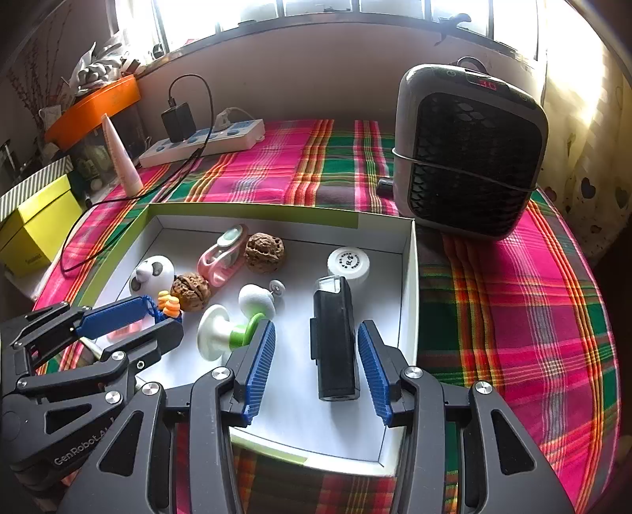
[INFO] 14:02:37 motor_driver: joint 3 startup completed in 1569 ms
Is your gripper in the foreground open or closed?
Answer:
The gripper is open, with a gap between its blue-padded fingers.
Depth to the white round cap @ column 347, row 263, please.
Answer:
14.9 centimeters
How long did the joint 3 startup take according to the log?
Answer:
The joint 3 startup took 1569 ms.
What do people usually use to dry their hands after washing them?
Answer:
A towel
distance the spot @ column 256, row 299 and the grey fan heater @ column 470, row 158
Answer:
16.1 centimeters
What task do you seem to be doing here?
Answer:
Picking up small items from a box
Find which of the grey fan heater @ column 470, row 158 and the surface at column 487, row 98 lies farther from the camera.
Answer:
the grey fan heater @ column 470, row 158
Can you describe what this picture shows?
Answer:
A gripper with blue pads reaches over a shallow white box holding walnuts, a black object and other small items, on a colourful plaid tablecloth with a grey heater-like device and a power strip behind.
